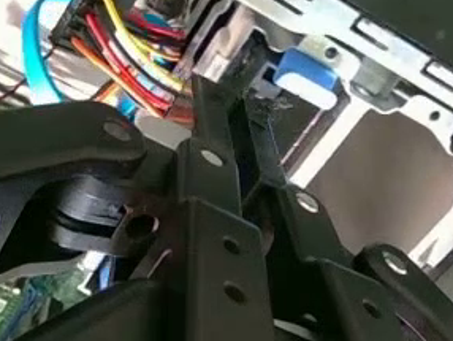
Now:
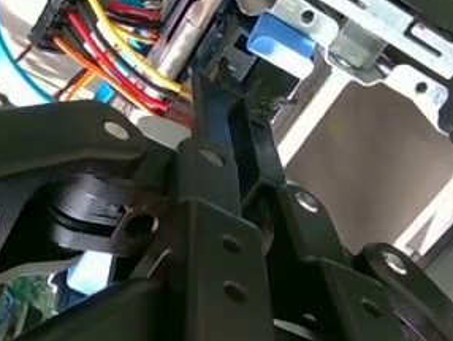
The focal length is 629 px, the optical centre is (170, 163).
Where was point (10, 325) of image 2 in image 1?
[33, 316]
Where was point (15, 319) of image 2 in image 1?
[37, 310]
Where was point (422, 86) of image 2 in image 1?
[435, 114]
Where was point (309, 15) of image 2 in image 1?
[332, 51]
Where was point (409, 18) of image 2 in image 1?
[426, 58]
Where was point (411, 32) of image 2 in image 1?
[426, 70]
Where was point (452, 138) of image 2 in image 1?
out of view
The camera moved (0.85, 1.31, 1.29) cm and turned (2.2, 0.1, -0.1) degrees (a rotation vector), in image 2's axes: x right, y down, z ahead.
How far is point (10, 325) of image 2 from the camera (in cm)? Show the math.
In image 1: (33, 316)
Lens distortion: small
Without the rotation = (33, 316) rotated by (-2.2, -0.1, 0.1) degrees = (30, 342)
Shift in x = 30 - 10 = 20 px
Pixels from centre = 30 - 170 = -140 px
Depth = (focal length · move right - pixels from centre · move ahead) / shift = (629 · 0.85 - (-140) · 1.29) / 20 = (534.65 - (-180.6)) / 20 = 715.25 / 20 = 35.8 cm
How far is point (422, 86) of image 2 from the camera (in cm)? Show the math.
In image 1: (435, 114)
Lens distortion: small
Without the rotation = (435, 114) rotated by (-2.2, -0.1, 0.1) degrees = (433, 139)
Shift in y = 139 - 86 = 53 px
Pixels from centre = 139 - 163 = -24 px
Depth = (focal length · move down - pixels from centre · move ahead) / shift = (629 · 1.31 - (-24) · 1.29) / 53 = (823.99 - (-30.96)) / 53 = 854.95 / 53 = 16.1 cm
